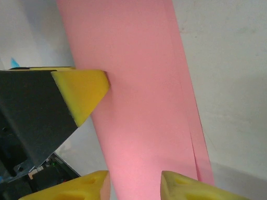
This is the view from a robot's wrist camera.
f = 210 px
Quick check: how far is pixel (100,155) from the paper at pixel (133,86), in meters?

0.146 m.

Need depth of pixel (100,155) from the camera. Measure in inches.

10.4 in.

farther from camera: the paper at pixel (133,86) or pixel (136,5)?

The paper at pixel (133,86).

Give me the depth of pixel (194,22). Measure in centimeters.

9.9 cm.

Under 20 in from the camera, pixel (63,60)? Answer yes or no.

Yes.

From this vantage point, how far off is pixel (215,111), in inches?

4.2 in.

